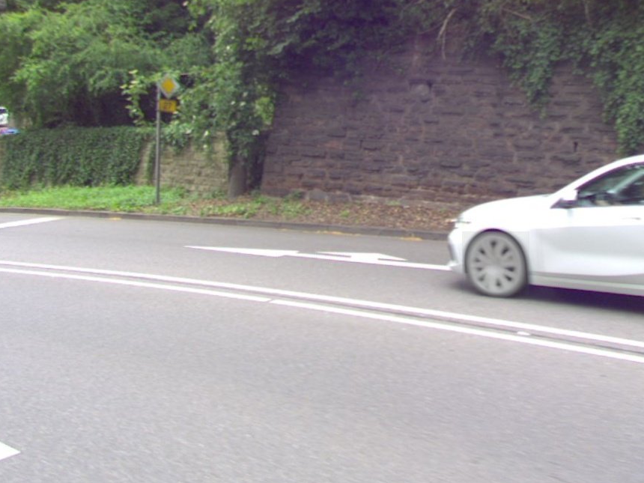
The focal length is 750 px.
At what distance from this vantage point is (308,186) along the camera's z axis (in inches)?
599

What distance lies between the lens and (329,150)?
1491 cm

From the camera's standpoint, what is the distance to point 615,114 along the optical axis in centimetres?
1120

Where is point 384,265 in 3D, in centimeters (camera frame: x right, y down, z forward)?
(80, 29, 944)

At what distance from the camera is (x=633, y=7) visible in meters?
10.8

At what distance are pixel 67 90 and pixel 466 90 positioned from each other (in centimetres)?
1096

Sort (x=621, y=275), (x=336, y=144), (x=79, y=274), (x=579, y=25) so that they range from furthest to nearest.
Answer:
1. (x=336, y=144)
2. (x=579, y=25)
3. (x=79, y=274)
4. (x=621, y=275)

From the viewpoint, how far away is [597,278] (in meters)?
6.63

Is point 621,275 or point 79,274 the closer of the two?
point 621,275

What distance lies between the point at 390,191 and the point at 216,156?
17.1ft

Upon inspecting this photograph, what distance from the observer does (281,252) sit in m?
10.8

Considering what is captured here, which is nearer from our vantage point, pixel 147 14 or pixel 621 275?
pixel 621 275

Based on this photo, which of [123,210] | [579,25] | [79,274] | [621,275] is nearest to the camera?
[621,275]

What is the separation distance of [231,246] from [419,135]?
4.24 metres

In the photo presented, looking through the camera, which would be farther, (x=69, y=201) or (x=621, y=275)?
(x=69, y=201)

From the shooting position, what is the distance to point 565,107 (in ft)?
38.7

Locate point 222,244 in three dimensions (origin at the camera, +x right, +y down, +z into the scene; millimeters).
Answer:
(-1491, 33, 11734)

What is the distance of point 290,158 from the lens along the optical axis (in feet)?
50.4

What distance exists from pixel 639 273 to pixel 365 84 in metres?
8.89

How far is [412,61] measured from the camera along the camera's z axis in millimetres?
13809

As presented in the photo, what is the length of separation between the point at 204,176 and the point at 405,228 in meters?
7.14

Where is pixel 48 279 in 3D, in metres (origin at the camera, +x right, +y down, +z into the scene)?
(-3.18, 0.41, 9.29)

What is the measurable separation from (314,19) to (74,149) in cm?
881
